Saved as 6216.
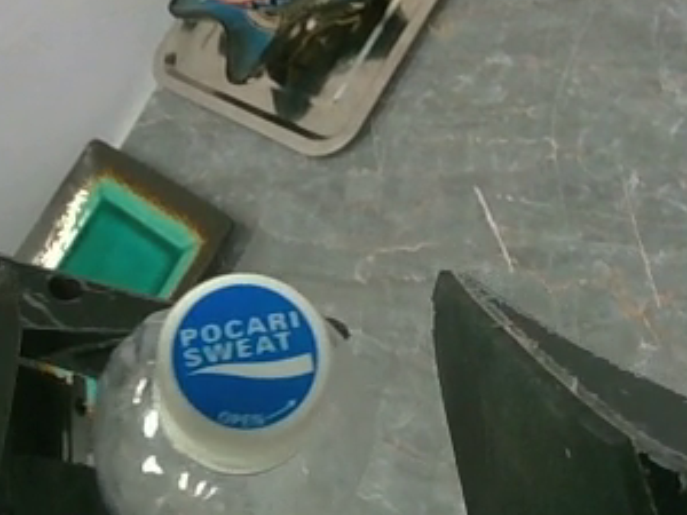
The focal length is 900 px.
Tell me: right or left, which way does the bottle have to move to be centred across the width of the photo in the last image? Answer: Right.
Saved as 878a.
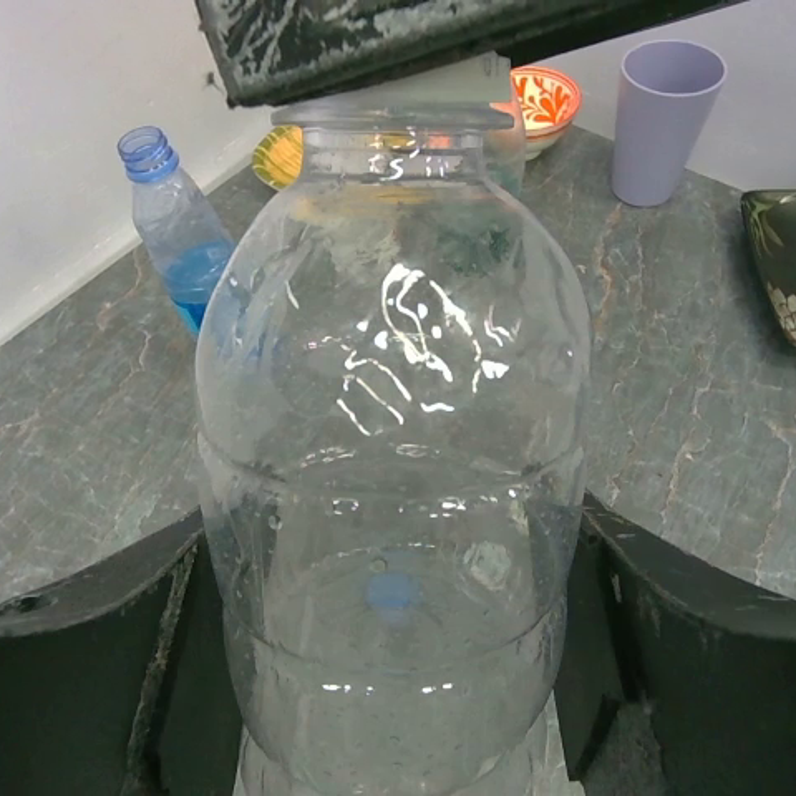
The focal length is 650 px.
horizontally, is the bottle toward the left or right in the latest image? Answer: Left.
